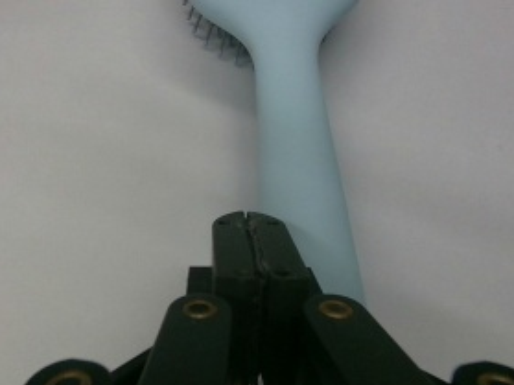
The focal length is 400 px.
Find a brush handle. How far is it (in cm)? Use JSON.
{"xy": [303, 194], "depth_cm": 9.7}
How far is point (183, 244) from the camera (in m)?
0.14
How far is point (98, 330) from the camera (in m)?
0.13
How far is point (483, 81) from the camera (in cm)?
15.0
